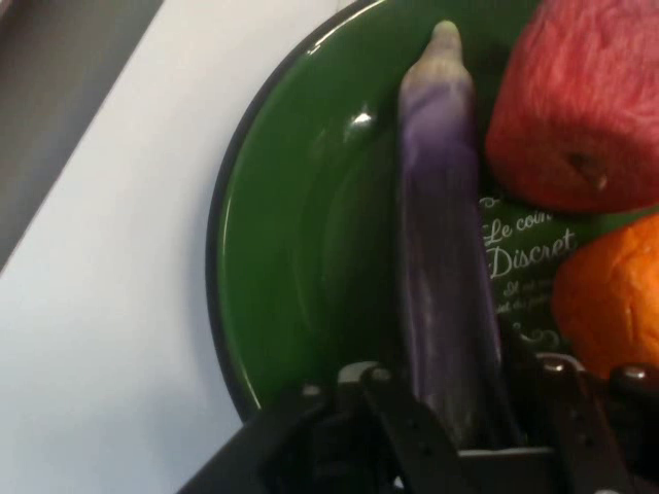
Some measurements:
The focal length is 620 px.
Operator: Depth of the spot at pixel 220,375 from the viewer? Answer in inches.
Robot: around 8.8 in
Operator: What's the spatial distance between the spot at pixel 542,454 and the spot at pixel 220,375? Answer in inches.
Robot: around 5.4 in
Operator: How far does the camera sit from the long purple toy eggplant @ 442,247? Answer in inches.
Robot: around 7.3 in
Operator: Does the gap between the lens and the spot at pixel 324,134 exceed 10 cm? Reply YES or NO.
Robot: YES
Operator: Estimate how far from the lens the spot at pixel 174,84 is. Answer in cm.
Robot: around 25.4 cm
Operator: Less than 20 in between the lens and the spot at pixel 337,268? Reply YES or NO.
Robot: YES
